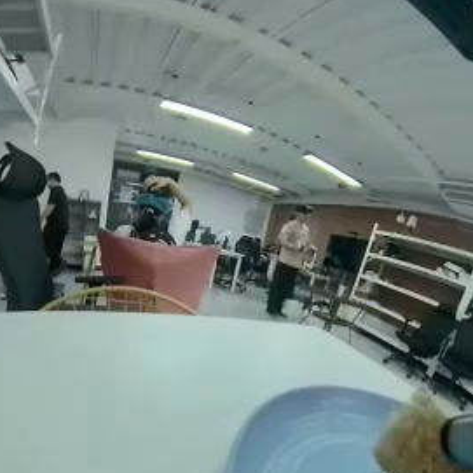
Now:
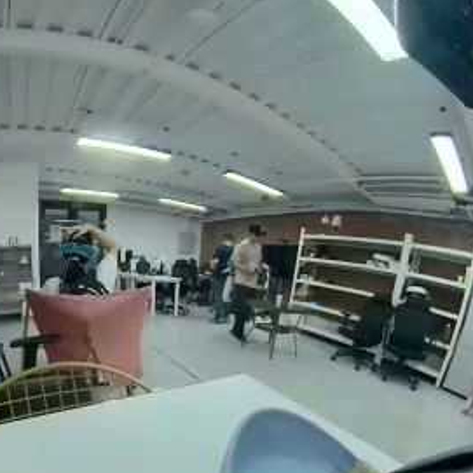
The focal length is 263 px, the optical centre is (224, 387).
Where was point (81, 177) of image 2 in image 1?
[157, 141]
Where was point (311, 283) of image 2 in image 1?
[376, 281]
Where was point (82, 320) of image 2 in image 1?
[149, 266]
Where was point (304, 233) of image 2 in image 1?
[377, 228]
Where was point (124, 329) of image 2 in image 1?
[189, 283]
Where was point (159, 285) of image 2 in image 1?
[221, 258]
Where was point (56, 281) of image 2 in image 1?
[128, 228]
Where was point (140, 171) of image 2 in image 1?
[218, 143]
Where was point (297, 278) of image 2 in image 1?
[362, 273]
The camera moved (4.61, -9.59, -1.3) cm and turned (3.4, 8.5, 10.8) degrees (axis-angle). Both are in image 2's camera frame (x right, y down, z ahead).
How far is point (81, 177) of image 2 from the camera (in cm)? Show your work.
In image 1: (157, 141)
Lens distortion: too large to triangulate
Depth by eye: about 393.0 cm
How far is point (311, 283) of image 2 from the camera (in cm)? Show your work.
In image 1: (376, 281)
Lens distortion: too large to triangulate
Depth by eye: about 453.2 cm
